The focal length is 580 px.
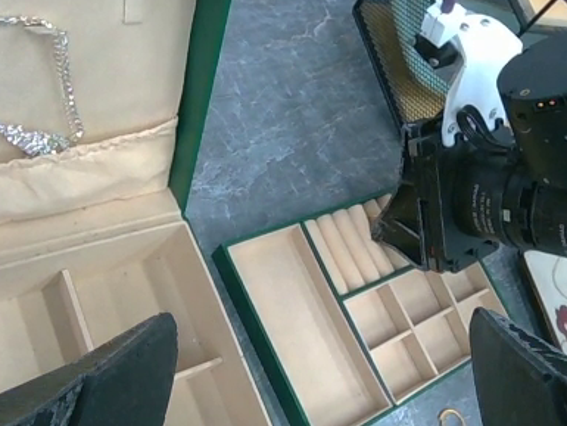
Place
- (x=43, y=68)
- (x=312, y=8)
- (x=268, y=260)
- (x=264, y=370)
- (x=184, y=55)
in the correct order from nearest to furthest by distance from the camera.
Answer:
(x=43, y=68) → (x=184, y=55) → (x=264, y=370) → (x=268, y=260) → (x=312, y=8)

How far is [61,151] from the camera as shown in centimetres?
29.0

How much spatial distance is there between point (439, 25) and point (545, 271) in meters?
0.302

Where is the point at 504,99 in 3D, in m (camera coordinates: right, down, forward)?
(0.100, -0.051, 0.259)

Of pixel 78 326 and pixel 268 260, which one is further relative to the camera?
pixel 268 260

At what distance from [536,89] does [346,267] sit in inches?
8.54

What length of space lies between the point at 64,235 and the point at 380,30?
1.225 feet

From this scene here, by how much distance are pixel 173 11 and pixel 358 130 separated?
281 millimetres

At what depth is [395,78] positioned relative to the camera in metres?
0.546

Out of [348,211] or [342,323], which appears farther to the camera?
[348,211]

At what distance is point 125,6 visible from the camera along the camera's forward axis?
0.831 ft

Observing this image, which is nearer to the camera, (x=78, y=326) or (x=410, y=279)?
(x=78, y=326)

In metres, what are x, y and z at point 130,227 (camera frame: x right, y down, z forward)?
(-0.087, 0.009, 0.339)

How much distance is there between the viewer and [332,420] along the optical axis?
39.0cm

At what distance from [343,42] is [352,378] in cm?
32.2

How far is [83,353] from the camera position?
332 mm

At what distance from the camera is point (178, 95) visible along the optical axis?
0.305m

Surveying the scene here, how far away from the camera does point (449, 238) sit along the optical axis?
0.356 m

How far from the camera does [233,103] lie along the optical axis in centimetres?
48.0

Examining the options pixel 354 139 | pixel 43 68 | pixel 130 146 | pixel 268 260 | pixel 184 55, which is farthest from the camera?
pixel 354 139

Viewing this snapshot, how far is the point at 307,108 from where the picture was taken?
1.668ft

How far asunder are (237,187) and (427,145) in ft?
0.535

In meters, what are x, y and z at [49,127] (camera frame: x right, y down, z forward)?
(-0.109, -0.040, 0.282)
